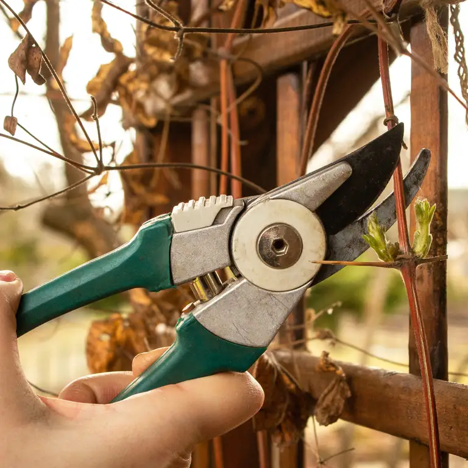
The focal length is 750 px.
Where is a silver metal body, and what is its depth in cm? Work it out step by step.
Pixel: (271, 250)
Opposite edges: (192, 307), (426, 152)
Size in the image = sqrt((426 - 192)^2 + (307 - 152)^2) = 281 px
True size ≈ 11.6 cm
Distance from the camera = focal length * true size / size in the image = 750 * 11.6 / 281 = 31.0 cm
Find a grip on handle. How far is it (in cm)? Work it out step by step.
Pixel: (103, 276)
Opposite edges: (16, 320), (170, 244)
Size in the image = sqrt((170 - 16)^2 + (320 - 244)^2) = 172 px
True size ≈ 7.1 cm
Distance from the camera = focal length * true size / size in the image = 750 * 7.1 / 172 = 31.0 cm
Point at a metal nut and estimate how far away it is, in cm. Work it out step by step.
Pixel: (280, 245)
Opposite edges: (257, 242), (301, 249)
Size in the image = sqrt((301 - 257)^2 + (249 - 242)^2) = 45 px
True size ≈ 1.8 cm
Distance from the camera = focal length * true size / size in the image = 750 * 1.8 / 45 = 30.0 cm
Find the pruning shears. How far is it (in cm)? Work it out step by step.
Pixel: (242, 245)
Opposite edges: (19, 334), (425, 172)
Size in the image = sqrt((425 - 19)^2 + (334 - 172)^2) = 437 px
True size ≈ 18.1 cm
Distance from the camera = focal length * true size / size in the image = 750 * 18.1 / 437 = 31.1 cm
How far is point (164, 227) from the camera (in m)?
0.32
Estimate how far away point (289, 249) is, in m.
0.31
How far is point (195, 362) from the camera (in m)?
0.31
